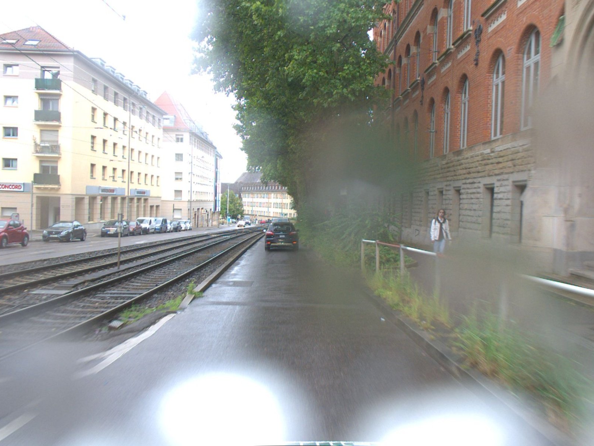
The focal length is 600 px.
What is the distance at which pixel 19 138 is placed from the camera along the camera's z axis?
55558 millimetres

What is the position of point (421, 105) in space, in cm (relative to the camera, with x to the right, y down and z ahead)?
(657, -586, 3142)

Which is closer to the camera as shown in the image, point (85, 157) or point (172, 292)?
point (172, 292)

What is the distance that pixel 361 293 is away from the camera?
1315 centimetres

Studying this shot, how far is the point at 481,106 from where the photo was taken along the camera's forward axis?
2154 cm

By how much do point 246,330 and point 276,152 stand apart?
45485mm

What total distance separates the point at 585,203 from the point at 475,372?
7387mm

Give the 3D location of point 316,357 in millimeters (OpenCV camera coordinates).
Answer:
(229, 1521, 7141)

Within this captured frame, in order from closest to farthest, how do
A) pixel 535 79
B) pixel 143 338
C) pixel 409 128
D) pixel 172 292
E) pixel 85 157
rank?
pixel 143 338 → pixel 172 292 → pixel 535 79 → pixel 409 128 → pixel 85 157

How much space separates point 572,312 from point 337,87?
1338 cm

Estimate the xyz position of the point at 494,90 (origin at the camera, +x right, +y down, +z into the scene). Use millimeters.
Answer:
(6941, -4433, 20967)

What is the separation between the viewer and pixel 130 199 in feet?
257

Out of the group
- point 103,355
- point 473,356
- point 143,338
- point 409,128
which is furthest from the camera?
point 409,128

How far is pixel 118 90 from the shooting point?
229 feet

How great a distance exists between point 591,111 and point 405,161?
2520 cm

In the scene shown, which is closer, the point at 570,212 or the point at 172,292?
the point at 570,212

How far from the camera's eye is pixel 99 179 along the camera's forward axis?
6381cm

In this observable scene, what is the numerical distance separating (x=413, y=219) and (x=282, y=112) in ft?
33.3

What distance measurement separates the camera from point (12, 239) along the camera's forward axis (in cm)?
3262

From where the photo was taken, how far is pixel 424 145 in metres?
30.7

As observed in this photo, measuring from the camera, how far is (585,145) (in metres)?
11.9

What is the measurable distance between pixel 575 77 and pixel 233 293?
319 inches
